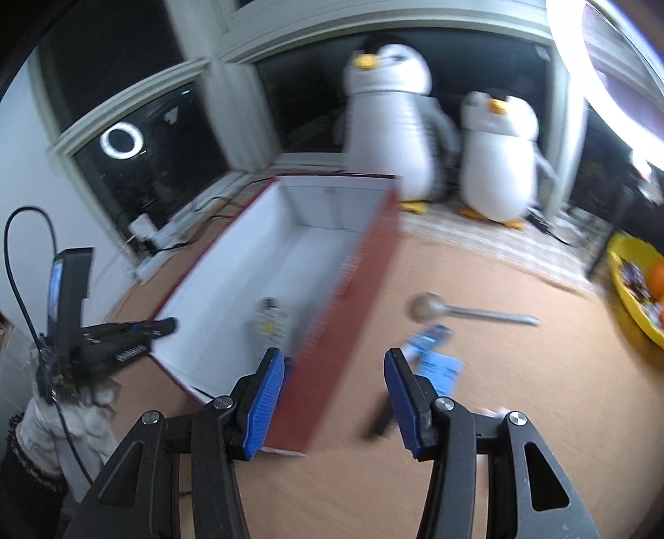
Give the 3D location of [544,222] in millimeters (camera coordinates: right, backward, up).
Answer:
(365, -320, 114)

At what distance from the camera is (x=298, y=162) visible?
0.619 meters

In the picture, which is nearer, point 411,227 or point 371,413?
point 371,413

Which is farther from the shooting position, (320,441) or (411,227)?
(411,227)

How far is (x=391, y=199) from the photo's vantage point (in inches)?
10.94

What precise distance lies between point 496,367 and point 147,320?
38.1 centimetres

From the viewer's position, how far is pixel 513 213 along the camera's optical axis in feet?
1.035

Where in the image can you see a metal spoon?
(465,313)

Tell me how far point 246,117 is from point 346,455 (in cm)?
74.0

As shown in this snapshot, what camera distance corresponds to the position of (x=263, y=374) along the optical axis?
9.3 cm

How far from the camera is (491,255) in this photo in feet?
1.034

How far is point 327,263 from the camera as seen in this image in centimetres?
36.6

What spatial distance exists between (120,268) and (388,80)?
0.627m

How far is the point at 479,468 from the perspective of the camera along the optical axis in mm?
166

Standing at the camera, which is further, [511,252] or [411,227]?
[411,227]

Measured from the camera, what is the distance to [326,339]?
0.644ft

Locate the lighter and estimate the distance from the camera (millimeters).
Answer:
(271,321), 279 millimeters

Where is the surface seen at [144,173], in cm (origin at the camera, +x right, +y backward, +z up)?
(-45.1, -44.1, 27.3)

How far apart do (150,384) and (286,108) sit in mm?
677
